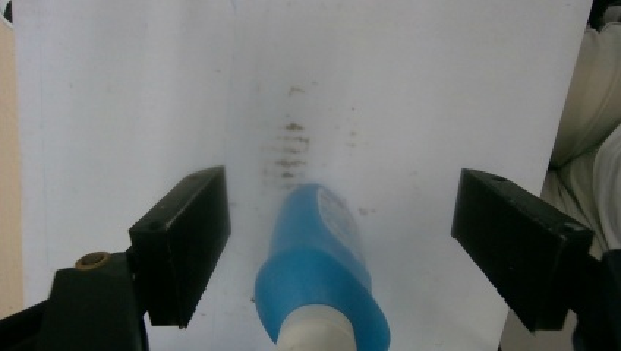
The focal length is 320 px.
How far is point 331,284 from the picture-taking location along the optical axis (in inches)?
5.61

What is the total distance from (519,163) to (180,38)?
12.89 inches

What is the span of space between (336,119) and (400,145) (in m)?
0.064

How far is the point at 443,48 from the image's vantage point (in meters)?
0.276

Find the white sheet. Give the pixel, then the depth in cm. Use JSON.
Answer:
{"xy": [441, 88], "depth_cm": 28.2}

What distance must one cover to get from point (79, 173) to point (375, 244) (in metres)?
0.296

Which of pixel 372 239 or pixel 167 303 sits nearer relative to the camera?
pixel 167 303

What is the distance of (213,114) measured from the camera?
0.292m

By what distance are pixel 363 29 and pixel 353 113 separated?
0.236 feet

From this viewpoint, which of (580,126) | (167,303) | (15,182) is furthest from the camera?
(580,126)

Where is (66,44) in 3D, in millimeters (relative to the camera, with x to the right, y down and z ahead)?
(-222, -119, 286)

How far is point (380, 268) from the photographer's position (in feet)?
1.028

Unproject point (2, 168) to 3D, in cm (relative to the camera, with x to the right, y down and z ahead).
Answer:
(-31.4, -0.7, 32.2)

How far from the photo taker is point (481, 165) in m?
0.293

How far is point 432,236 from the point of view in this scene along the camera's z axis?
1.004ft

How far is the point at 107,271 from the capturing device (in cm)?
6.4

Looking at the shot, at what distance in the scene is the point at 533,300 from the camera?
76 millimetres

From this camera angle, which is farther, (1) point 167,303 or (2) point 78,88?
(2) point 78,88

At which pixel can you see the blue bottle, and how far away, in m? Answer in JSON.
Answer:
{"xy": [322, 269], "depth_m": 0.146}
